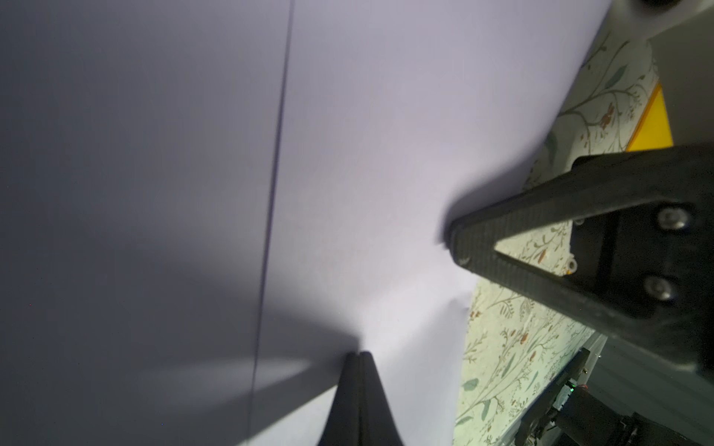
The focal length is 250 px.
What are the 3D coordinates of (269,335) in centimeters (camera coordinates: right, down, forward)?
(-2.5, 3.0, 7.1)

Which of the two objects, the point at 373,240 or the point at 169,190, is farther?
the point at 373,240

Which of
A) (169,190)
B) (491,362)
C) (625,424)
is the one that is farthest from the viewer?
(625,424)

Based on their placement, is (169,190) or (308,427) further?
(308,427)

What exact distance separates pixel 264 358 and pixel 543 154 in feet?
0.49

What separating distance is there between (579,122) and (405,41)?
141mm

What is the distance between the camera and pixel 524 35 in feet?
0.27

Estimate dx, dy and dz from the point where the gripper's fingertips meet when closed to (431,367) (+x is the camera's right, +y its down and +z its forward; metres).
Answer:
(0.040, 0.022, 0.038)

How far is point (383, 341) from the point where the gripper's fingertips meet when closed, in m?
0.01

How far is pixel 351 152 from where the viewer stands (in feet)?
0.21

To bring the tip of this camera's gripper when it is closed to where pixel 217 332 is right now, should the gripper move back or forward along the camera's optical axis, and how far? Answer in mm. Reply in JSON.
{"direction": "back", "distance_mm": 33}

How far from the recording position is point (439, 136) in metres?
0.08

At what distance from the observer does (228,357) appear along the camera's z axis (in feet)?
0.22

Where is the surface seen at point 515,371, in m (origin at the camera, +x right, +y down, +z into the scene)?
(0.146, 0.129, 0.229)

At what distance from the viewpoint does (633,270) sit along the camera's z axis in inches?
3.26

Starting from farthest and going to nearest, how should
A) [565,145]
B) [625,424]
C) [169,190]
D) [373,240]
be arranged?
1. [625,424]
2. [565,145]
3. [373,240]
4. [169,190]

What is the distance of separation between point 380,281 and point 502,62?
0.260 ft

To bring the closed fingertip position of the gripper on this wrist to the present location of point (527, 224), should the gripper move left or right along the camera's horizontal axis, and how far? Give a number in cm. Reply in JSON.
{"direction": "right", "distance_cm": 5.9}

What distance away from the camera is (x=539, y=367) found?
273mm

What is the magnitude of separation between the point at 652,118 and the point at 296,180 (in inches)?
11.77

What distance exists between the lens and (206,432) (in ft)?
0.23

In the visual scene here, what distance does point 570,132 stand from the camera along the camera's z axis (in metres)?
0.14

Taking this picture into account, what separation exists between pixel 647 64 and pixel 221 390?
296mm

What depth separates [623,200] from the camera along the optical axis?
0.257ft

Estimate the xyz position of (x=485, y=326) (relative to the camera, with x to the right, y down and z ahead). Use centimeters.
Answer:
(8.2, 6.2, 15.8)
